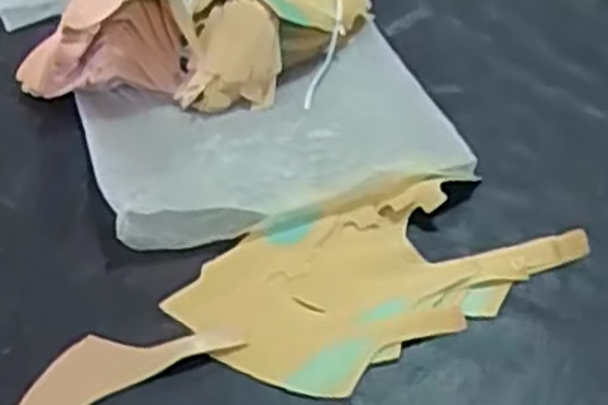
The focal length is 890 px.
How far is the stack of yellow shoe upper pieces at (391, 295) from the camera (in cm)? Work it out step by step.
Opposite edges: (163, 309), (586, 236)
Actual span ≈ 30.6 cm
Apparent span = √((586 − 163)² + (309 − 236)²) = 429 px
Depth = focal length × actual span ÷ apparent span = 890 × 30.6 ÷ 429 = 63.5 cm
